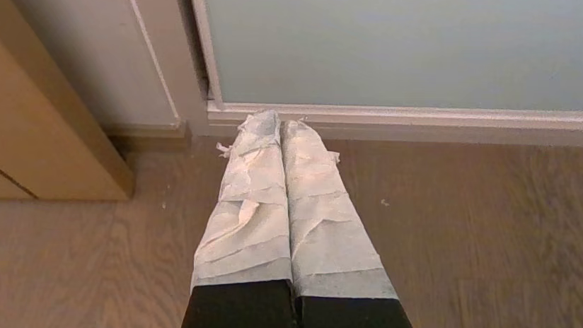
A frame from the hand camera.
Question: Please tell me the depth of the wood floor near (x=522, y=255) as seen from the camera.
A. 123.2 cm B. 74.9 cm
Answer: B

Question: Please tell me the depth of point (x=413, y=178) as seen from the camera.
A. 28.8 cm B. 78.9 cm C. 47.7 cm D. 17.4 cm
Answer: B

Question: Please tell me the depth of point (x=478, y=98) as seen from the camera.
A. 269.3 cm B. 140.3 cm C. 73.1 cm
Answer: C

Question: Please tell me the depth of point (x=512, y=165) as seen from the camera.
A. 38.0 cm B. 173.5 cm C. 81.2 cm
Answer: C

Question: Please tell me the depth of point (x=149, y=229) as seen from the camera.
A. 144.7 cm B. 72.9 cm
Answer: B

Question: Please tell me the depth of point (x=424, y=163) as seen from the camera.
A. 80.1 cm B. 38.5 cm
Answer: A

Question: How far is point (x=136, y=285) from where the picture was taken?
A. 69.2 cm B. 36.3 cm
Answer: A

